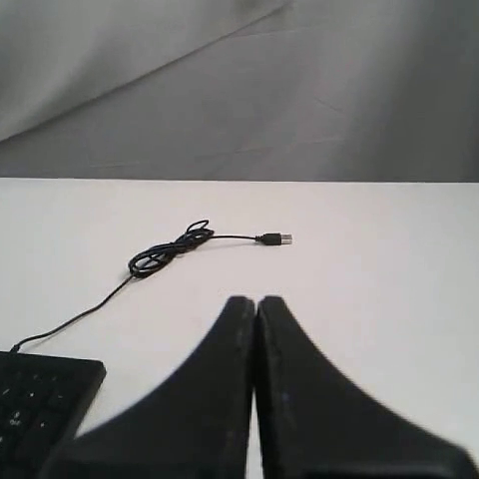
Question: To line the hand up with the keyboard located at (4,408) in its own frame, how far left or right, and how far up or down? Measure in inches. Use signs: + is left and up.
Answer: [+6.3, -6.2]

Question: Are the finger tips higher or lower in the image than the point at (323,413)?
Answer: higher

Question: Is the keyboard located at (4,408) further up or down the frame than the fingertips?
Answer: down

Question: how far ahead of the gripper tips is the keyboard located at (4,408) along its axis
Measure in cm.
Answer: 16.5

